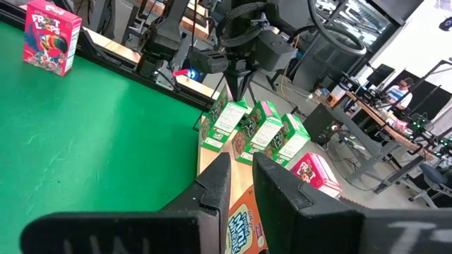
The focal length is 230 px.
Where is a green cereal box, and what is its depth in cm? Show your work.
Location: (259, 129)
Endpoints: (238, 160), (274, 107)
Size in the image = √((274 − 238)² + (160 − 107)²) = 64 px
Actual size ≈ 13.3 cm
Distance = focal length × actual size ÷ size in the image = 230 × 13.3 ÷ 64 = 47.8 cm
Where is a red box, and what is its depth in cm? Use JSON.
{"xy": [52, 24], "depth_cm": 41.8}
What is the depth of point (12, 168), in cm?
29.6
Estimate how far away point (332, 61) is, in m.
4.67
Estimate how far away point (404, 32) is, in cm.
420.3
